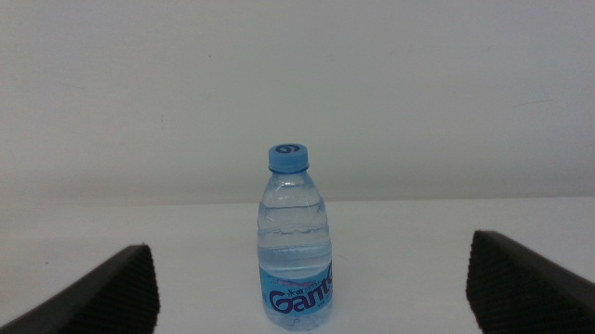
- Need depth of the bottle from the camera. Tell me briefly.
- Close to 33.4cm.
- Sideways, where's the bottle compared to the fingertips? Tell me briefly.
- My estimate is 1.0cm to the left.
